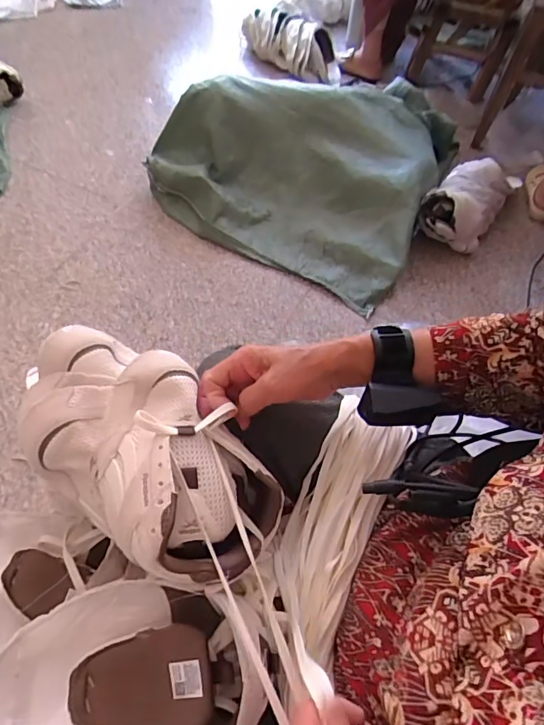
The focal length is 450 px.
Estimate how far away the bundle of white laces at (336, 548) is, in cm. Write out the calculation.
Edges: (404, 427), (314, 702)
Physical size ≈ 28.6 cm
Apparent size = sqrt((404 - 314)^2 + (702 - 427)^2) = 289 px
Distance from the camera = focal length * physical size / apparent size = 450 * 28.6 / 289 = 44.5 cm
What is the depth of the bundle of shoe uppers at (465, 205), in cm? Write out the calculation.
Edges: (491, 158), (439, 241)
Physical size ≈ 27.9 cm
Apparent size = sqrt((491 - 439)^2 + (241 - 158)^2) = 98 px
Distance from the camera = focal length * physical size / apparent size = 450 * 27.9 / 98 = 128.1 cm
